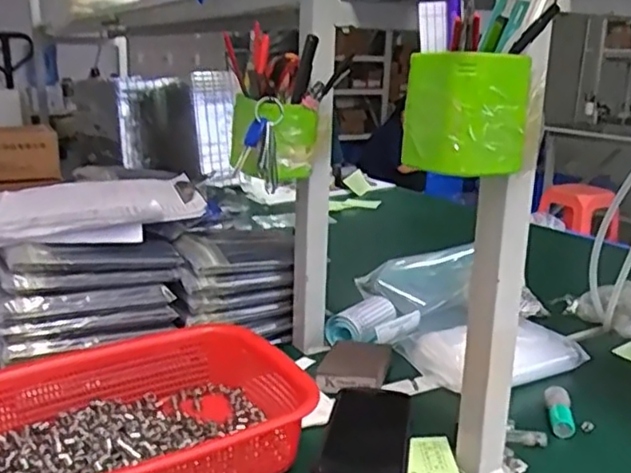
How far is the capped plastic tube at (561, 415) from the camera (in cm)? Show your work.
Edge pixels: (554, 385), (565, 439)
Actual size ≈ 5.6 cm
Apparent size = sqrt((565 - 554)^2 + (439 - 385)^2) = 55 px
Focal length ≈ 640 px
Distance = focal length * actual size / apparent size = 640 * 5.6 / 55 = 65.2 cm
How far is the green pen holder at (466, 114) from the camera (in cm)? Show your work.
Edge pixels: (404, 114), (526, 114)
Actual size ≈ 8.7 cm
Apparent size = 526 - 404 = 122 px
Distance = focal length * actual size / apparent size = 640 * 8.7 / 122 = 45.6 cm
